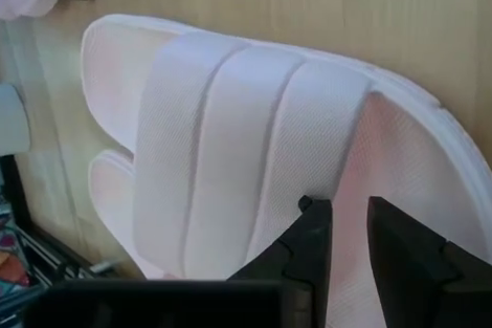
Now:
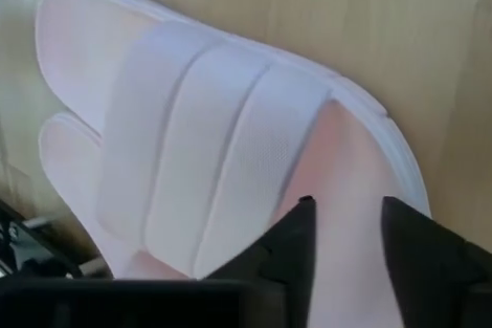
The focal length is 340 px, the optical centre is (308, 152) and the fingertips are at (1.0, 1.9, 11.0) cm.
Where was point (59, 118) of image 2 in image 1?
[104, 157]
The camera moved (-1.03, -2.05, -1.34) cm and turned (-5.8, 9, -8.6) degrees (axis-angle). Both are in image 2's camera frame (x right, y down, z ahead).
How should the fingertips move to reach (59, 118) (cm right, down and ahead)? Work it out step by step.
Match in image 1: (104, 157)
Lens distortion: small
Corrected for the turn = (104, 157) rotated by (5.8, -9, 8.6) degrees = (25, 82)
Parallax in y = 82 - 118 = -36 px
Pixels from centre = 82 - 152 = -70 px
Depth = (focal length × move down - pixels from centre × move ahead) / parallax = (340 × (-2.05) - (-70) × (-1.34)) / (-36) = (-697 - 93.8) / (-36) = -790.8 / (-36) = 22.0 cm
Right of the camera ≈ -16.4 cm
Down from the camera ≈ -2.2 cm
From the fingertips = (right, down, depth) - fingertips = (-16.4, -2.2, 22.0) - (1.0, 1.9, 11.0) = (-17.4, -4.1, 11.0) cm
Between the fingers? no
